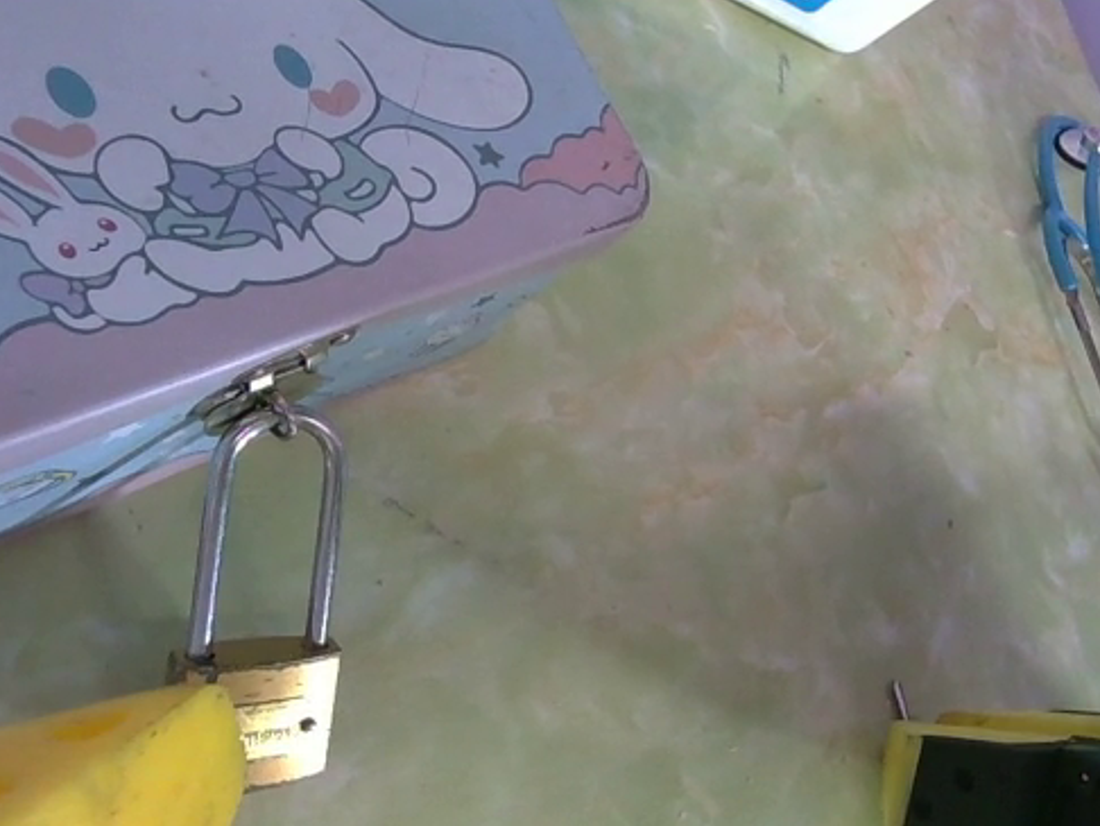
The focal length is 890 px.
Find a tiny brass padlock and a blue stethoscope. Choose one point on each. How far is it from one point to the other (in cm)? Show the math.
Tiny brass padlock: at (279, 682), depth ≈ 16.5 cm
Blue stethoscope: at (1064, 139), depth ≈ 54.1 cm
Difference across the image ≈ 38.0 cm
Depth difference = 54.1 - 16.5 = 37.6 cm
Distance = sqrt(difference across the image^2 + depth difference^2) = sqrt(38.0^2 + 37.6^2) = 53.5 cm
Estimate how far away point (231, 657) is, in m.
0.163
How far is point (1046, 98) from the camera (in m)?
0.568
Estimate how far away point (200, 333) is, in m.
0.127
